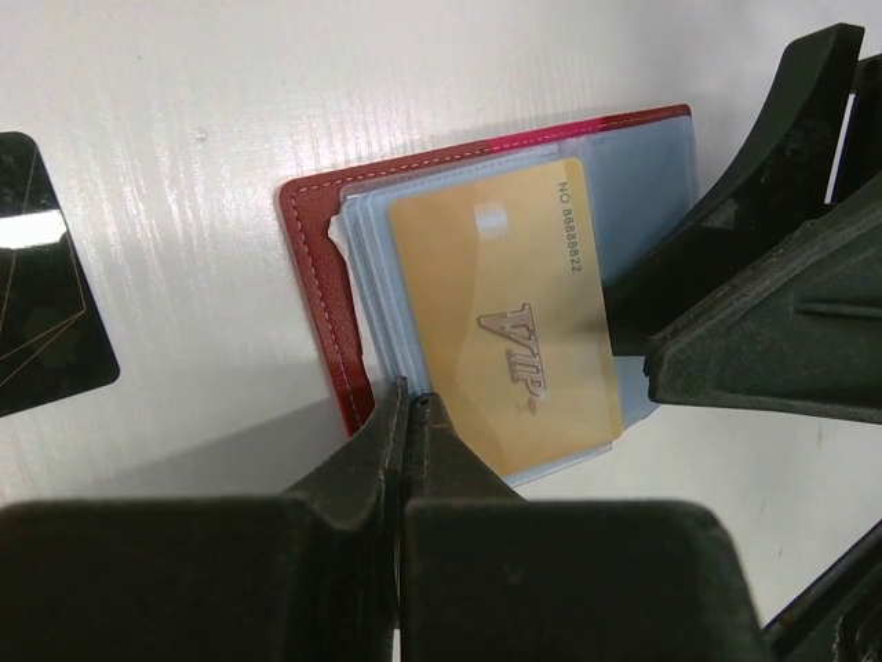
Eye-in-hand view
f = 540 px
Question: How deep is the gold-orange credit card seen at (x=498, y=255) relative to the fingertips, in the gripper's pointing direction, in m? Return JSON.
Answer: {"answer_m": 0.030}

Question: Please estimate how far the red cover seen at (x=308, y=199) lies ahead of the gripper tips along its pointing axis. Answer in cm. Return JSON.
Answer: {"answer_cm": 3.3}

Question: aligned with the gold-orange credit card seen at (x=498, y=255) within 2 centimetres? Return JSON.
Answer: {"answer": false}

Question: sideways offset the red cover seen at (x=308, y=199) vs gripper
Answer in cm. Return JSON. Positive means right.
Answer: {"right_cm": -2.8}

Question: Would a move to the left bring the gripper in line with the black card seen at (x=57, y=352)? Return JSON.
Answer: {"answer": true}

